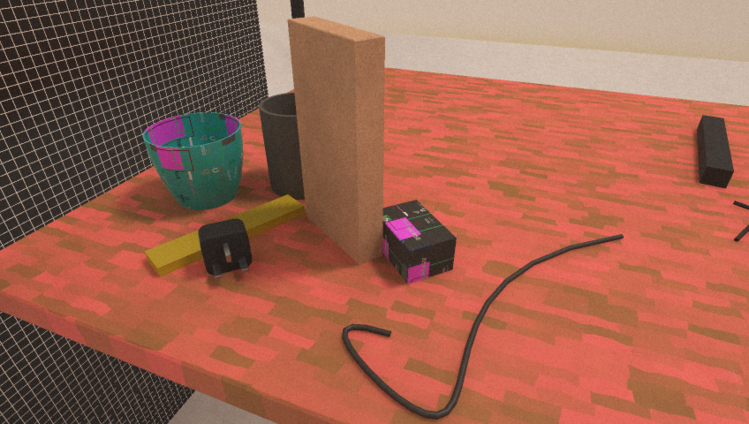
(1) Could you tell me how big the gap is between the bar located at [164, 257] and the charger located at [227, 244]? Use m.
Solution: 0.008 meters
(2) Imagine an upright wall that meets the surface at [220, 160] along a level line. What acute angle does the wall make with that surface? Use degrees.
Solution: 6 deg
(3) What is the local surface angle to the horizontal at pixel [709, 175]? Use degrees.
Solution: 90 deg
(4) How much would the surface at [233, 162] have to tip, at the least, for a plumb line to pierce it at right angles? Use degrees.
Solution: 81 deg
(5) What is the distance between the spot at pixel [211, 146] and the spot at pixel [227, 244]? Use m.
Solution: 0.116 meters
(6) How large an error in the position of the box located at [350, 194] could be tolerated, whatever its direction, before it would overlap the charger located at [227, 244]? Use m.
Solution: 0.074 meters
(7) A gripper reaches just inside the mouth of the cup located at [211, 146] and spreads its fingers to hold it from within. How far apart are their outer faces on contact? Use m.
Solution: 0.096 meters
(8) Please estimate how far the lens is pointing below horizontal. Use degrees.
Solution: 32 deg
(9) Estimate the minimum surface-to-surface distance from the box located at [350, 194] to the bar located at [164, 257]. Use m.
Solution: 0.005 meters
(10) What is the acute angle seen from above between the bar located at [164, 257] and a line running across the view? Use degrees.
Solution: 42 deg
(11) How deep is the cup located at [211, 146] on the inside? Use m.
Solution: 0.079 meters
